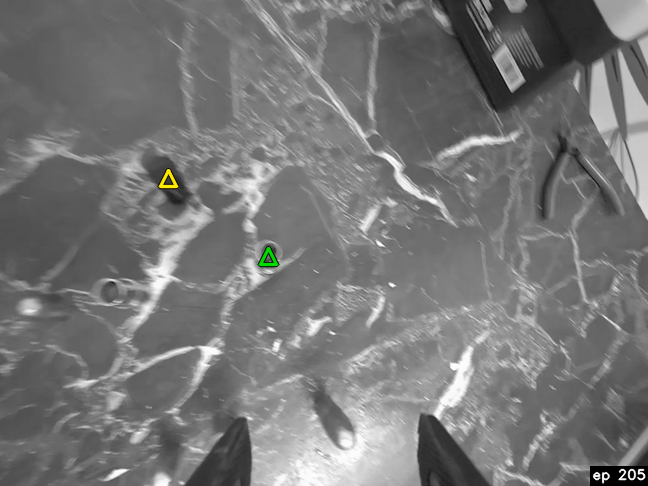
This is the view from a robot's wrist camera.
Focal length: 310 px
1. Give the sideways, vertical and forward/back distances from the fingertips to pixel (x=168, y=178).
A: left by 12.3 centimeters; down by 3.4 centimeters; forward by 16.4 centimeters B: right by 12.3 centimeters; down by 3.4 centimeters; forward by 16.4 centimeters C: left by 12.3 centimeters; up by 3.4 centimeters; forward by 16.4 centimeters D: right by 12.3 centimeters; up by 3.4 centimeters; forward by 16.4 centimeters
C
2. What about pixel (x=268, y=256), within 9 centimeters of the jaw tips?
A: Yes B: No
B
